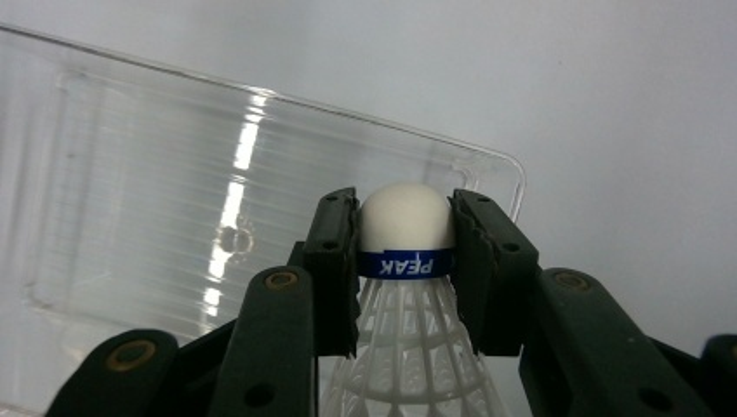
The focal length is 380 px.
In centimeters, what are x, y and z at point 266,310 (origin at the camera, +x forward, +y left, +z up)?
(6.3, 1.7, -1.7)

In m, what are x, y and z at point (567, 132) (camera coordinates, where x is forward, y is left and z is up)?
(0.216, -0.114, 0.044)

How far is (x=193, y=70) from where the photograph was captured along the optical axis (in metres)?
0.217

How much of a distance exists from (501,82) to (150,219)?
0.222 meters

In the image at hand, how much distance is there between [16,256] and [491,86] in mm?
304

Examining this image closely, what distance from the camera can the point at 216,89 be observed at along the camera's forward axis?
218 millimetres

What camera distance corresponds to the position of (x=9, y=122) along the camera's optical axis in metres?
0.223

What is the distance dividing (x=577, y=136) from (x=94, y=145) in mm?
283

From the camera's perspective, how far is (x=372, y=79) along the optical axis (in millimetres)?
216

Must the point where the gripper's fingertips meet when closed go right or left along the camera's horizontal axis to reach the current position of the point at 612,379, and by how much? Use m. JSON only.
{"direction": "right", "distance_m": 0.022}

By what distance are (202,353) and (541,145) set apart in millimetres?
208

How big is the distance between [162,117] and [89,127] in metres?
0.045

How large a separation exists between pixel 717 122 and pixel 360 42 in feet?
0.685

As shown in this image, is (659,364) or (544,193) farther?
(544,193)

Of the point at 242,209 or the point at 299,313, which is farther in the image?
the point at 242,209

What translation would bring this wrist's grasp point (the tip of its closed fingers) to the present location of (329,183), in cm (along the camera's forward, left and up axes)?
(10.9, 3.3, 2.2)

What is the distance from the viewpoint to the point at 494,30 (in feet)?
0.694

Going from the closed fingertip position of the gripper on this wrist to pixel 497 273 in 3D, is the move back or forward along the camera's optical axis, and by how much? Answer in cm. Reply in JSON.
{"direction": "back", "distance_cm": 4.2}

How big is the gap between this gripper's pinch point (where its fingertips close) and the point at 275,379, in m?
0.070

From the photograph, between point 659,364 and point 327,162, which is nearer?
point 659,364

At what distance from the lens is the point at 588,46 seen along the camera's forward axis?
21.1 centimetres

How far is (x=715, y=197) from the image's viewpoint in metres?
0.219

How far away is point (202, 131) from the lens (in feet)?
0.723

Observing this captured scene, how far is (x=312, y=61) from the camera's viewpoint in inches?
8.49

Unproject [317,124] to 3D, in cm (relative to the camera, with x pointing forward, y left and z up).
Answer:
(21.9, 3.0, 4.9)
